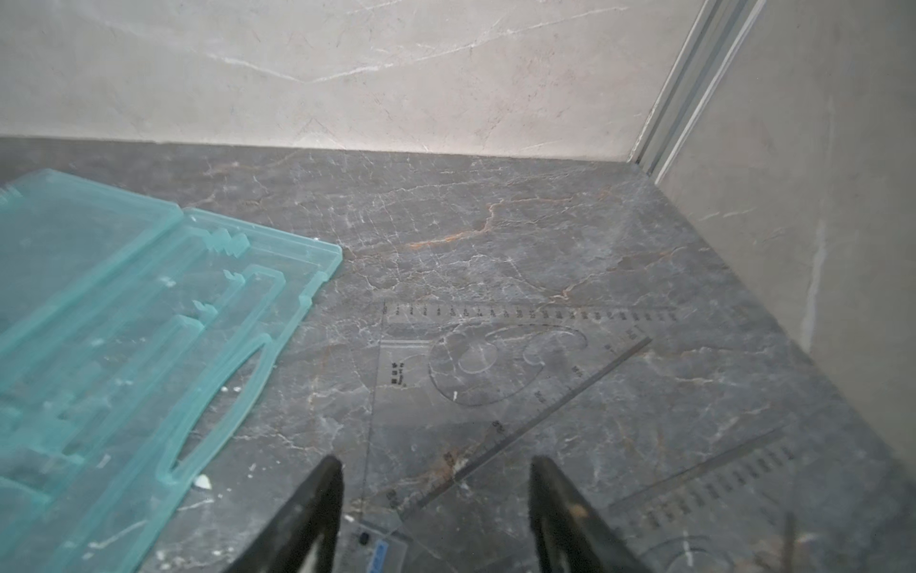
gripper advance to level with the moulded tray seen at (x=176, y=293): 5.4 inches
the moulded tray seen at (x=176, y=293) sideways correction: left: 7.4 inches
